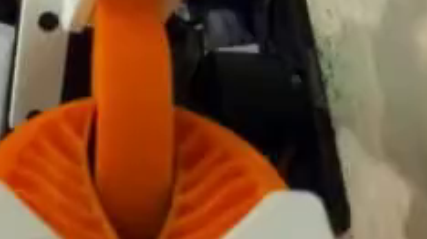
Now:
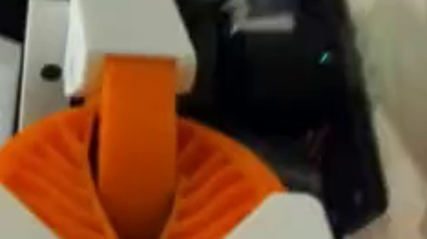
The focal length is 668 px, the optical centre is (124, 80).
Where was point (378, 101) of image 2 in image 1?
[343, 123]
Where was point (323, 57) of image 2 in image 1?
[291, 79]
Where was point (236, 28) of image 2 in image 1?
[207, 50]
